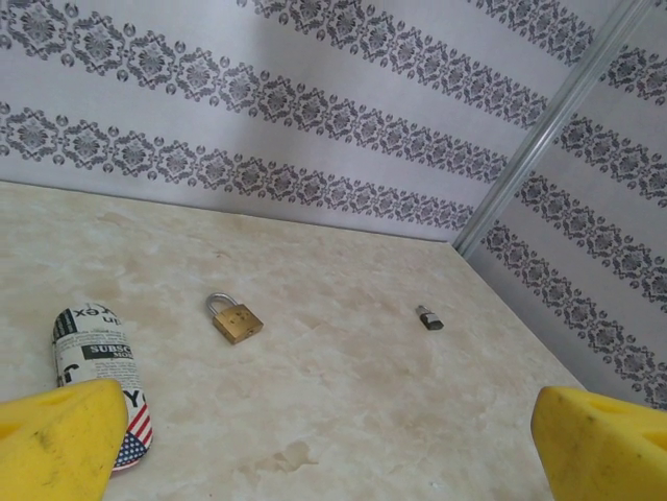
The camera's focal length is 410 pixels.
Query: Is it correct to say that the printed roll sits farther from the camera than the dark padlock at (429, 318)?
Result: no
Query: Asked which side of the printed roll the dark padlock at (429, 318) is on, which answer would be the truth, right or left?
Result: right
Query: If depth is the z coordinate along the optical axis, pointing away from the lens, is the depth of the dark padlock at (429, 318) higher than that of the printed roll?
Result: yes
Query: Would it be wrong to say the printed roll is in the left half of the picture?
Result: no
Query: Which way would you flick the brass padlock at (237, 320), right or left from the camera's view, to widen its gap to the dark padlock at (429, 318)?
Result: left
